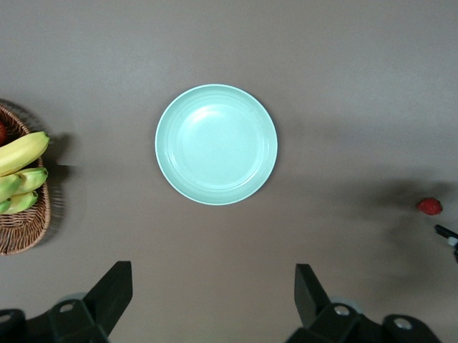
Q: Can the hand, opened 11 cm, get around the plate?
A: no
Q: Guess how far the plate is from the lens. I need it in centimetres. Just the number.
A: 47.1
